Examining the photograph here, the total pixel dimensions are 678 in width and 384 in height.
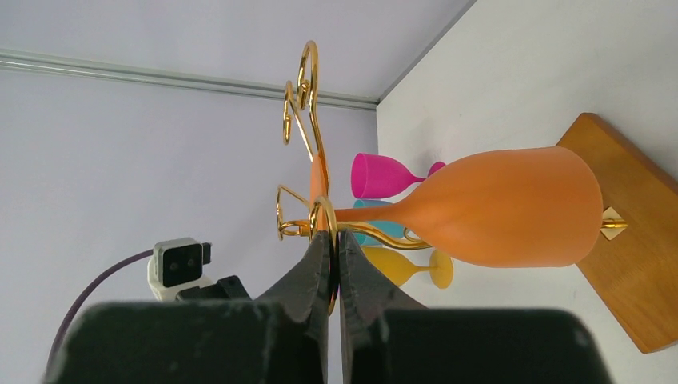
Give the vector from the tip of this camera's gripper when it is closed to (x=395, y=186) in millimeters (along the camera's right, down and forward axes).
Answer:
(100, -33, 465)

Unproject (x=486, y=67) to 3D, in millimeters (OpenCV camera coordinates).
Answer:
(239, -207, 558)

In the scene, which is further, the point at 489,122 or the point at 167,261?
the point at 489,122

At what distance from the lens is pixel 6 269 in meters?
0.695

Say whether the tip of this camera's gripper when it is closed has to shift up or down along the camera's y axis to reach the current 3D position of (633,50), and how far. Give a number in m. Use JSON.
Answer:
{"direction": "up", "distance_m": 0.167}

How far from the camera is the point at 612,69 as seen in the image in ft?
1.217

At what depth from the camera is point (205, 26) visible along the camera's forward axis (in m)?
0.691

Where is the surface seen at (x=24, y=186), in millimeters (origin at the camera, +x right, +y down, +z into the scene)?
(-675, -18, 732)

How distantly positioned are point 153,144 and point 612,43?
2.844 feet

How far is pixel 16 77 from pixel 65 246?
0.402 m

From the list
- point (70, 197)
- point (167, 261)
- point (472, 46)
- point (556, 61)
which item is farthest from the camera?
point (70, 197)

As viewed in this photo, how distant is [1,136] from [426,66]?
928 mm

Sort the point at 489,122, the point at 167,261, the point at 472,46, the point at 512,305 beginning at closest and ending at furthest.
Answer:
the point at 167,261, the point at 512,305, the point at 489,122, the point at 472,46

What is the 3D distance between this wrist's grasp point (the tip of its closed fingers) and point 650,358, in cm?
36.9

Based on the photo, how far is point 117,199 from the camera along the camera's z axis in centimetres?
77.5

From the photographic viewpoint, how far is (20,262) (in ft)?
2.308

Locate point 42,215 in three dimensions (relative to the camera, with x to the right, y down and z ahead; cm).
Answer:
(-63.5, 4.4, 73.0)

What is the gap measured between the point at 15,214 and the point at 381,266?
30.22 inches

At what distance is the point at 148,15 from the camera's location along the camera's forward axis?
66.1 centimetres

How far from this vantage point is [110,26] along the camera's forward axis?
2.266 ft

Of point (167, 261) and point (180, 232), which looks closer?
point (167, 261)

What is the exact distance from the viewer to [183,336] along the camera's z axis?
31 mm

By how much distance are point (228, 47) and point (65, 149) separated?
0.432 metres

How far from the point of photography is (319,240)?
0.418 ft

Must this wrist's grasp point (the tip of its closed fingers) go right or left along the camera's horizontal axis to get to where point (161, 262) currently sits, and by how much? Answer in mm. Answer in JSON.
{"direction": "left", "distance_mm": 176}

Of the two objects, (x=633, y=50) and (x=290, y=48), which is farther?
(x=290, y=48)
